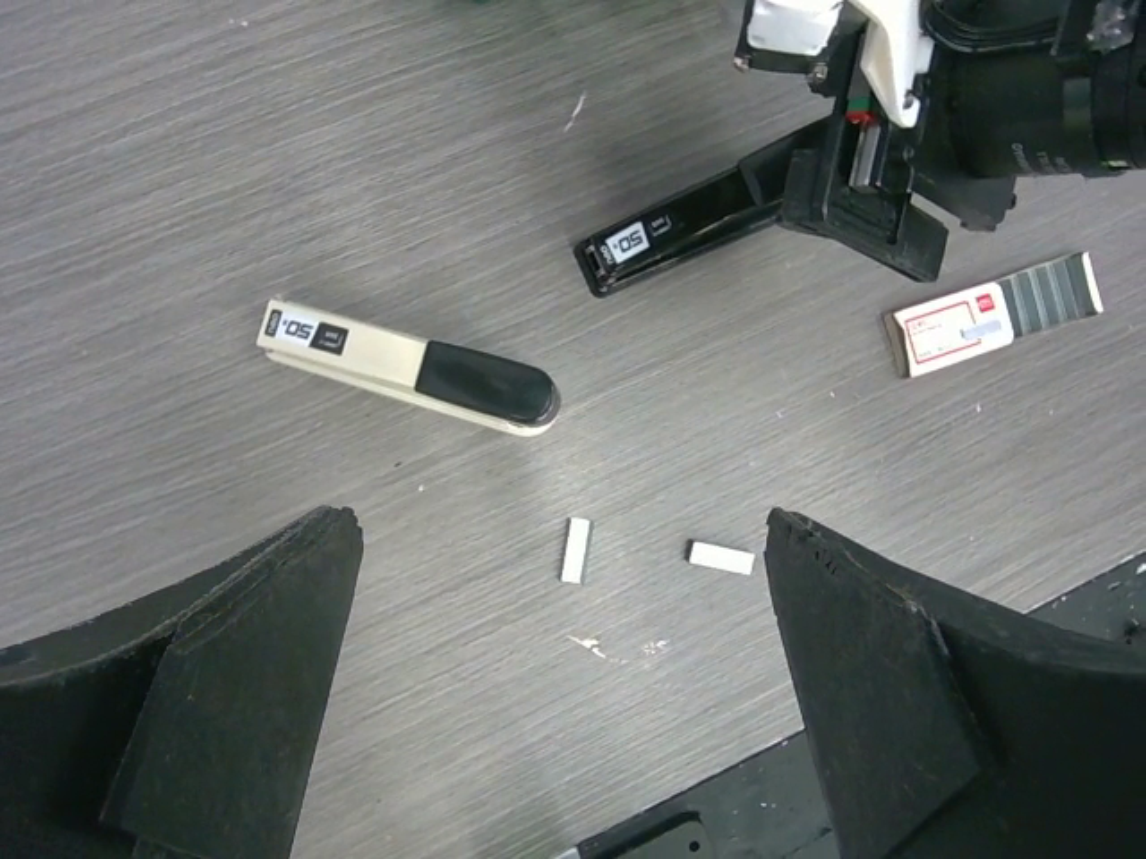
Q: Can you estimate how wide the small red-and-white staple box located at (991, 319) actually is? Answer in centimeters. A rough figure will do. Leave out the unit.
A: 4
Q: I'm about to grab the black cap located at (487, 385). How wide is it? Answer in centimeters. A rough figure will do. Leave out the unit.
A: 3
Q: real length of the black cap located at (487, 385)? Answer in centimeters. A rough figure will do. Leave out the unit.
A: 7
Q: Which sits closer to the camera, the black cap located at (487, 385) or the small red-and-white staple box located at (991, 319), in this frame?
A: black cap
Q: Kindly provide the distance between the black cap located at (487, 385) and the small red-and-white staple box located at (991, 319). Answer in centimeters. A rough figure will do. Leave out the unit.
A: 30
